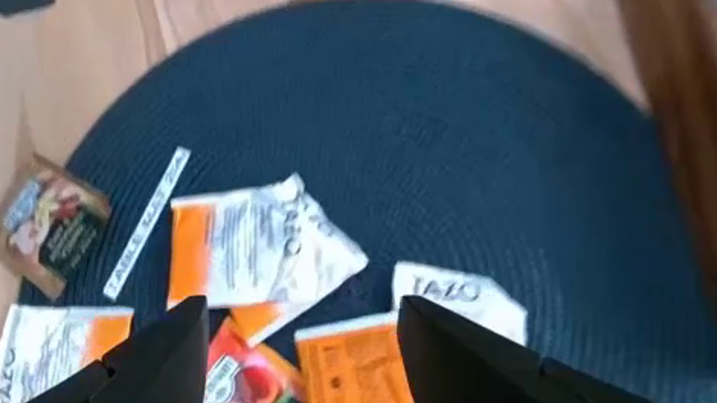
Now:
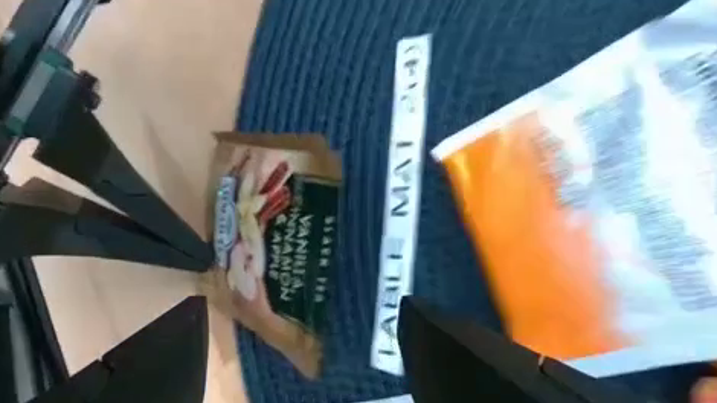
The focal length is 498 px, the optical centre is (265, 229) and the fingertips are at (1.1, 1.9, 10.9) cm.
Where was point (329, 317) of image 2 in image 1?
[76, 275]
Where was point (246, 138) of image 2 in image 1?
[57, 168]
